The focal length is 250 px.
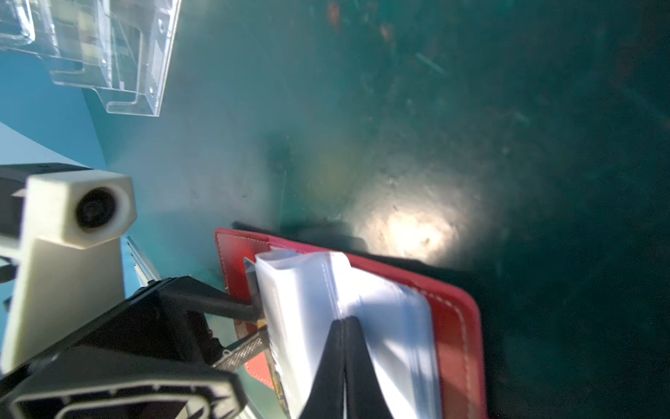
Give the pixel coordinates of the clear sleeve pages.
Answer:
(391,311)

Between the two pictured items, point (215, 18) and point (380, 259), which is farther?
point (215, 18)

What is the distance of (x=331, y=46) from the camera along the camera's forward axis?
0.075 m

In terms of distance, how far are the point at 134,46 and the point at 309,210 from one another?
0.181 meters

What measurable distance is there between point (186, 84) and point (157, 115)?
0.070m

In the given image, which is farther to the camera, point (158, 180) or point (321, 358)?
point (158, 180)

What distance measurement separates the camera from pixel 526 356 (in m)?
0.062

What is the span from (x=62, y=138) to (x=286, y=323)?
2.204 ft

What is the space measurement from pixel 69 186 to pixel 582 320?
179 millimetres

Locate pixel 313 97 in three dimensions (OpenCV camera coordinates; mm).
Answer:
(-8, -37, 85)

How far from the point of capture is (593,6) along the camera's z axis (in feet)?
0.130

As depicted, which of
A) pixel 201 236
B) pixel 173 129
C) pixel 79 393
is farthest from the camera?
pixel 201 236

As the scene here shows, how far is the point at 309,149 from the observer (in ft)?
0.306

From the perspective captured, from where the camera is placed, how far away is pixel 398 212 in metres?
0.075

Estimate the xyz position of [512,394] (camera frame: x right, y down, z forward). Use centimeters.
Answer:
(4.8, 4.6, 6.7)

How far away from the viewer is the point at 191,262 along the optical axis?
244 millimetres

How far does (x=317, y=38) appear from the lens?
78 mm

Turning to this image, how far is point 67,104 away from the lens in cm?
48.0
